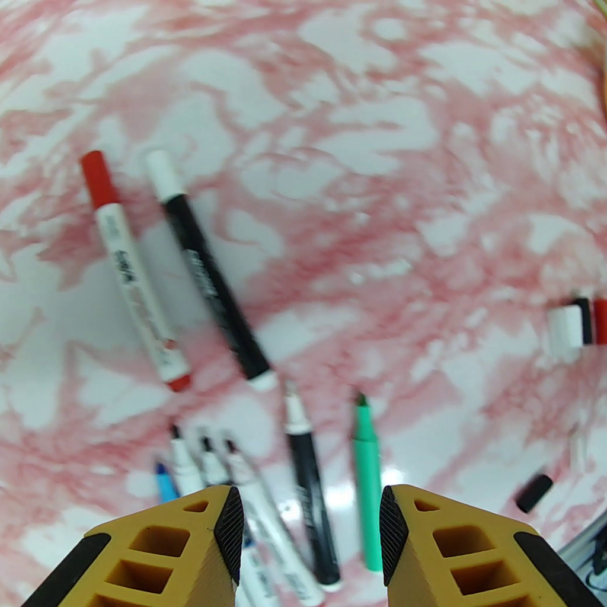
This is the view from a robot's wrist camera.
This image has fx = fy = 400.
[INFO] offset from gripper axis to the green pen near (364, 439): 4 centimeters right; 8 centimeters down
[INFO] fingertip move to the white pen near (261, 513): 2 centimeters left; 11 centimeters down; 6 centimeters forward
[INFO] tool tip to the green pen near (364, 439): 13 centimeters
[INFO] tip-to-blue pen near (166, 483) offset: 7 centimeters left; 9 centimeters down; 7 centimeters forward
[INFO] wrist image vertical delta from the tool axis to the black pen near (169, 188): 5 centimeters up
